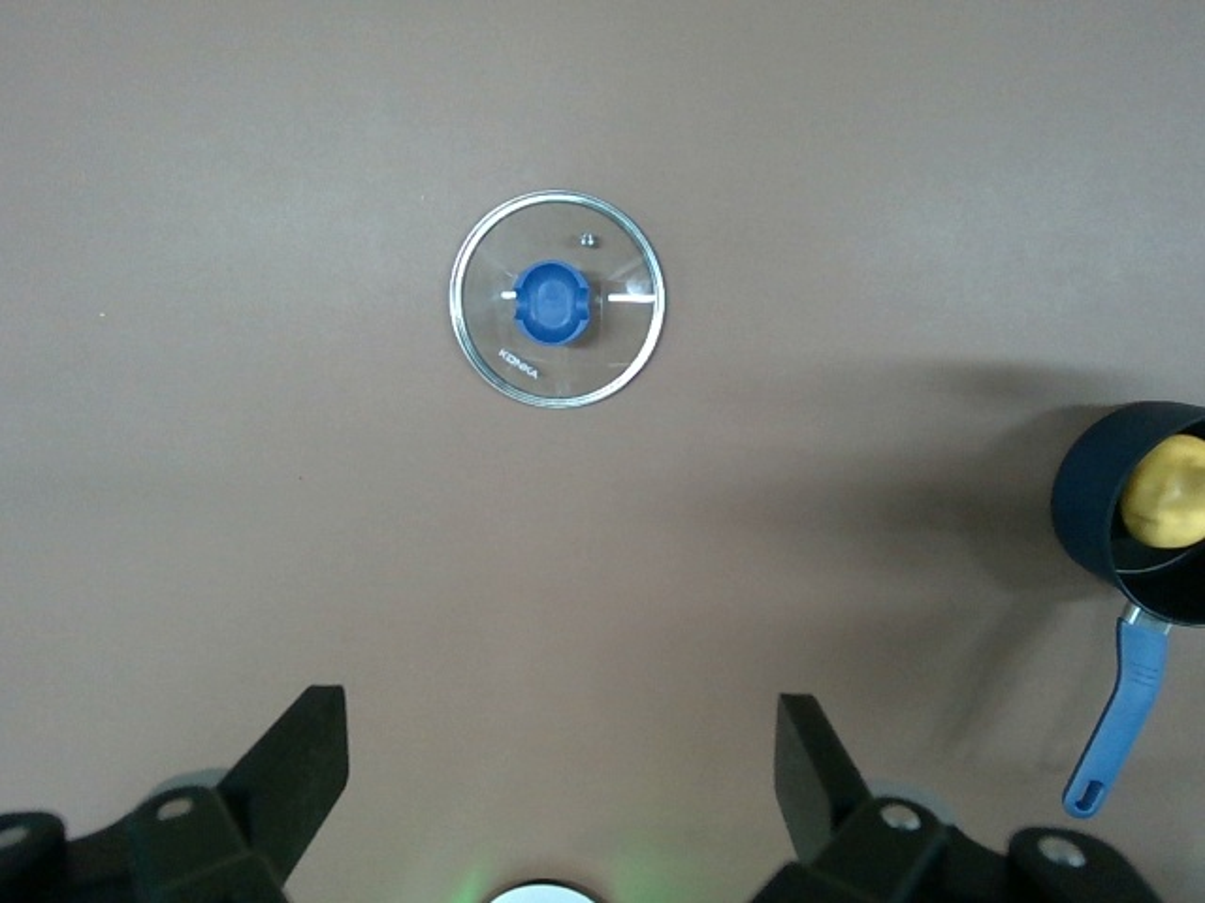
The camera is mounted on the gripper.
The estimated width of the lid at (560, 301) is 172 mm.
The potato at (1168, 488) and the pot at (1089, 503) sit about 55 mm from each other.
